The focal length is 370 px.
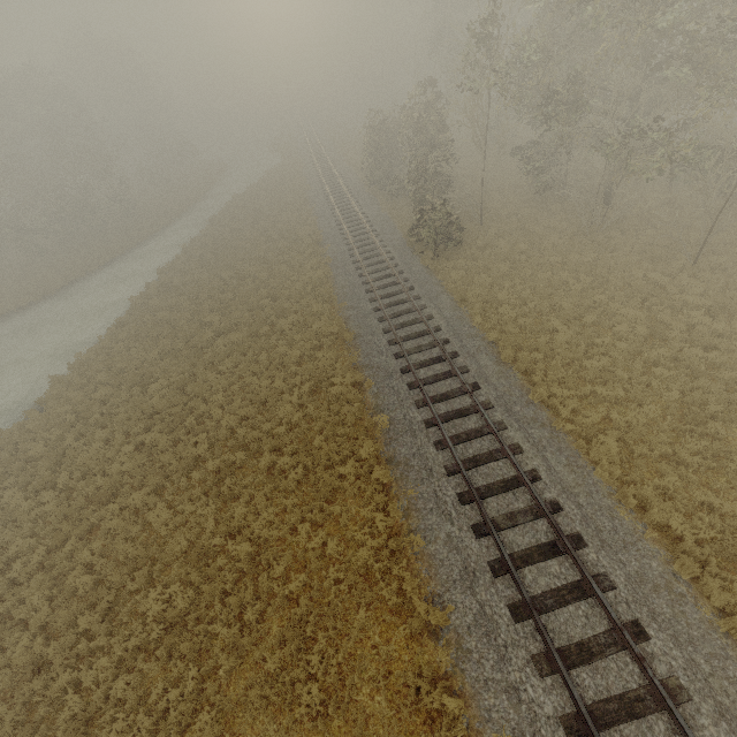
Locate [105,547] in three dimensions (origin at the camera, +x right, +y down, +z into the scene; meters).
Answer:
(-9.14, 6.22, 12.80)

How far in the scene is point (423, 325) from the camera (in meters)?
17.2

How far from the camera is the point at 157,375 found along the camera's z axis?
19328mm

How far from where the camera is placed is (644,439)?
1177 cm

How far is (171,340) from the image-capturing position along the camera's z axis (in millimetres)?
21594

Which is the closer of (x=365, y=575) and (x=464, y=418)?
(x=365, y=575)

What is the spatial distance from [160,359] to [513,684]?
69.1ft

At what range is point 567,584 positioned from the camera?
344 inches

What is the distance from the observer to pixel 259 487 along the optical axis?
43.7ft

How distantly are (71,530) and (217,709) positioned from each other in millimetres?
8603

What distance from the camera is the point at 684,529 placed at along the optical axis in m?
9.57

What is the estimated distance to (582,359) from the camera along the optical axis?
14367 millimetres

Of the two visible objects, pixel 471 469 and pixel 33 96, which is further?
pixel 33 96

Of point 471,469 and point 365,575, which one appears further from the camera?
point 471,469

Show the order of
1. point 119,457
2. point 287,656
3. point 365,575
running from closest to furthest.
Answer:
point 287,656
point 365,575
point 119,457

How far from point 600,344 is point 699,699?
10937 millimetres

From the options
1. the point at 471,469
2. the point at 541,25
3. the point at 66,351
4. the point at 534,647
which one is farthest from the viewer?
the point at 66,351

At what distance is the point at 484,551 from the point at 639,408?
7705 mm

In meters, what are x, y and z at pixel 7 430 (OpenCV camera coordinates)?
(-18.12, 3.09, 18.50)

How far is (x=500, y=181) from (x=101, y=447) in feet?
104

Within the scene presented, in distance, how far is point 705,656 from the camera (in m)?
7.54
